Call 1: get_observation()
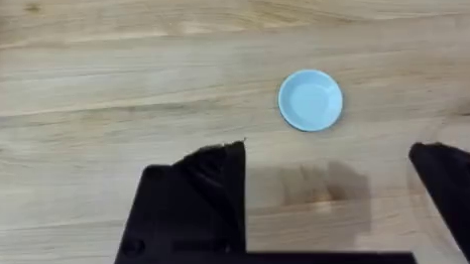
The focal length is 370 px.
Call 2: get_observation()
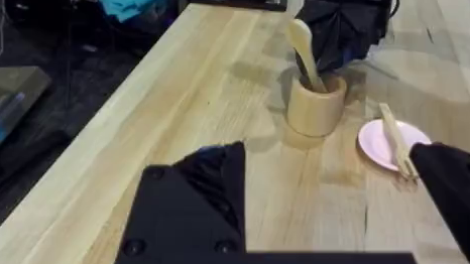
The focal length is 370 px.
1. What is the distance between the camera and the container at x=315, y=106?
0.392 meters
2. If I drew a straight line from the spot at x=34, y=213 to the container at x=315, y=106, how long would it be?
0.293 meters
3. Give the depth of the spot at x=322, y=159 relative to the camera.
0.395 meters
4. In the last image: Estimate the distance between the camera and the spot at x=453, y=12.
0.658 meters
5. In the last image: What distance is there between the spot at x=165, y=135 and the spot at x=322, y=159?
0.178 meters
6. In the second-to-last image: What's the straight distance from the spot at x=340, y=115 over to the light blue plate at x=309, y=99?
0.043 meters
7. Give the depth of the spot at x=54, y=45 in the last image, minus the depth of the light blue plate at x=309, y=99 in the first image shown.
1.707 meters
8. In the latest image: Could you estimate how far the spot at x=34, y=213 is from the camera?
0.346 meters
